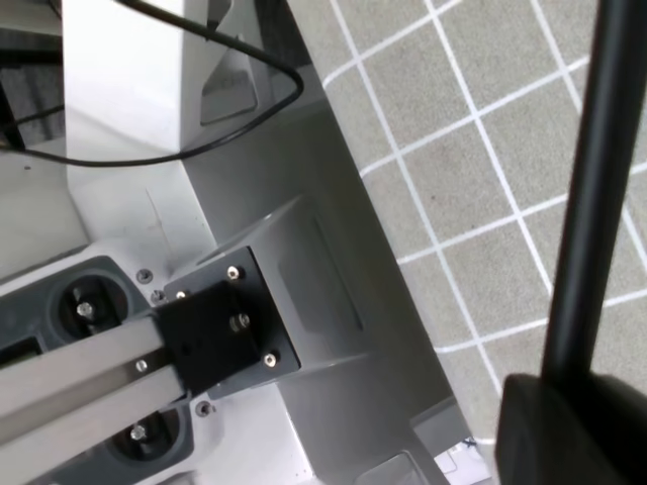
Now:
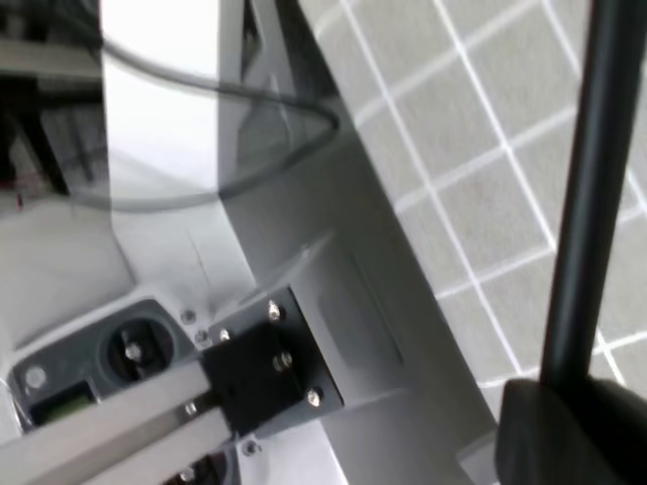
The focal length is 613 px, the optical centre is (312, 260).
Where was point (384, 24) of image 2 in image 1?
out of view
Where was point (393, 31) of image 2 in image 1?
out of view
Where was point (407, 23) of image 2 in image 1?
out of view
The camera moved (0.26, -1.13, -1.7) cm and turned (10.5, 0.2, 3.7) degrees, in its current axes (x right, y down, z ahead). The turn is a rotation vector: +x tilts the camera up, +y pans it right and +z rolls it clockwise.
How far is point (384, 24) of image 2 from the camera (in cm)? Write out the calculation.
In image 1: out of view, so can't triangulate
Estimated depth ≈ 32.5 cm
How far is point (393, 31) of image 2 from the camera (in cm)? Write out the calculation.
In image 1: out of view, so can't triangulate
Estimated depth ≈ 32.3 cm
